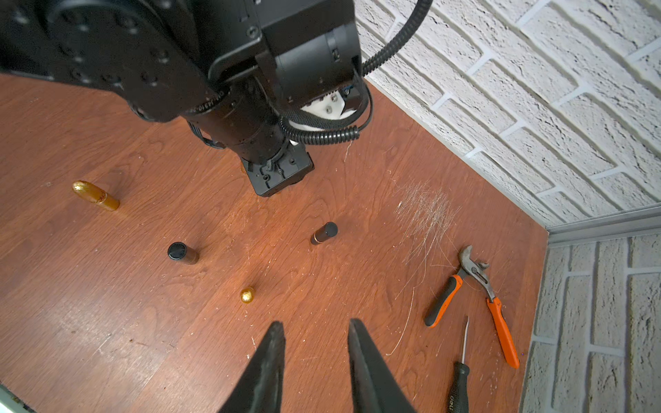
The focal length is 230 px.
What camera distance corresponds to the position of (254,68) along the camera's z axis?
0.13 meters

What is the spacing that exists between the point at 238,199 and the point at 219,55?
0.930 feet

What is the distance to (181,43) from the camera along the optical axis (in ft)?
0.34

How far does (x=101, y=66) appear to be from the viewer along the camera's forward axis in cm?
9.3

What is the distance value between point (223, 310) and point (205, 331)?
0.03 meters

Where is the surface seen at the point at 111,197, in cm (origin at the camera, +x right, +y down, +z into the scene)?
(-28.2, -0.8, 31.4)

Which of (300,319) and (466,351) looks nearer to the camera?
(300,319)

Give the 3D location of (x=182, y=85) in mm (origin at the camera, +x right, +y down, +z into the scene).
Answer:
(-68, -55, 115)

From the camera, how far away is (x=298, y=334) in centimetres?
34.6

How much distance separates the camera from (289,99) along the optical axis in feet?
0.48

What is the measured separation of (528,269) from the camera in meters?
0.50

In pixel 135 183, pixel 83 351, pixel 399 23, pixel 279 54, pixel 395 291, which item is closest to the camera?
pixel 279 54

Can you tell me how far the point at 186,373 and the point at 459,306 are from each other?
452 mm

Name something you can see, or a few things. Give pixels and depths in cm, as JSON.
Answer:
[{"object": "rounded gold cap", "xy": [247, 296], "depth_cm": 27.9}]

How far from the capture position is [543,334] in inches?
19.15

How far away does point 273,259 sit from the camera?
367mm

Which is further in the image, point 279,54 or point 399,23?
point 399,23

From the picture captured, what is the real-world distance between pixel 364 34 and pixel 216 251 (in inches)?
19.94
